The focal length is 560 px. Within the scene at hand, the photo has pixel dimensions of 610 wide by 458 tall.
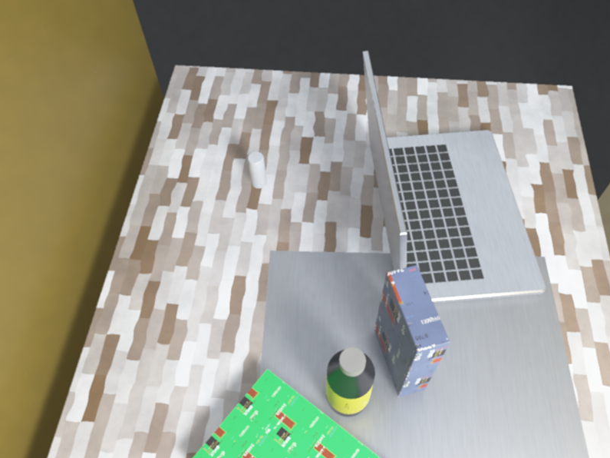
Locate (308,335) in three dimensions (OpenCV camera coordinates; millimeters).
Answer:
(6, 152, 800)

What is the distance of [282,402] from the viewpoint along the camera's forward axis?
0.717 metres

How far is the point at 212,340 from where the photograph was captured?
2.626 ft

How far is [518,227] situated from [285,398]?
450mm

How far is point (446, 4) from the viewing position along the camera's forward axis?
2544 mm

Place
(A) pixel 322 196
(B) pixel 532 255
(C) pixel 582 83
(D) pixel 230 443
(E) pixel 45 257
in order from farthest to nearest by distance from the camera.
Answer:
1. (C) pixel 582 83
2. (A) pixel 322 196
3. (B) pixel 532 255
4. (E) pixel 45 257
5. (D) pixel 230 443

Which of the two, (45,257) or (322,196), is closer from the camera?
(45,257)

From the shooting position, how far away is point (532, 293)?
2.697ft

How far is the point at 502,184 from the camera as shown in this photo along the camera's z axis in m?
0.923

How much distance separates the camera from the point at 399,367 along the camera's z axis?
2.307 feet

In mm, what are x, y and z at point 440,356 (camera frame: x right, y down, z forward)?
(155, 146, 641)

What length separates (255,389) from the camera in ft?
2.385

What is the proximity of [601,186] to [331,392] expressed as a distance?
66.25 inches

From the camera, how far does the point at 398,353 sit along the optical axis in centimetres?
69.0

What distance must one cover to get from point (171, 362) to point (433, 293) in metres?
0.388

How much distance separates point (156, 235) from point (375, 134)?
0.382m

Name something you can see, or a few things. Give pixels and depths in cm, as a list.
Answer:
- box [409, 330]: 61.6 cm
- cylinder [257, 169]: 90.1 cm
- laptop [450, 210]: 89.5 cm
- bottle [349, 382]: 64.8 cm
